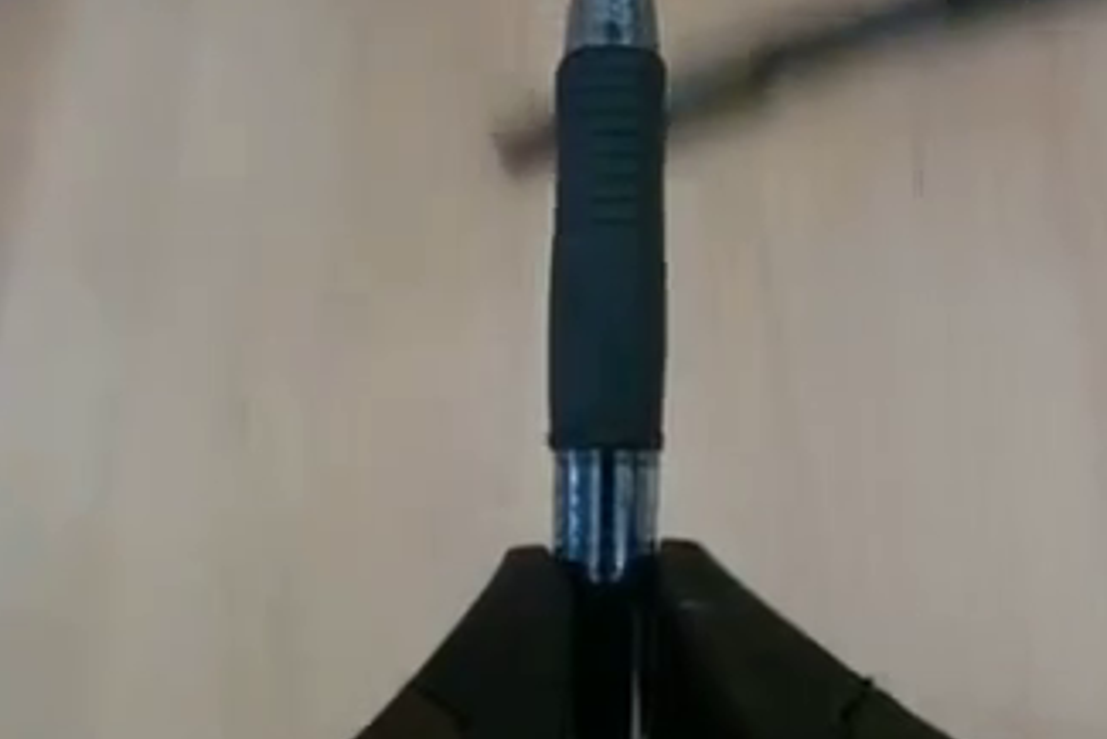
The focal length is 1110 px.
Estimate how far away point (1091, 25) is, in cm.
19.3
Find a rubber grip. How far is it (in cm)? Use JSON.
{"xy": [611, 76], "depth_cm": 9.5}
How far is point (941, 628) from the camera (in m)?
0.17
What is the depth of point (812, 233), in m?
0.20
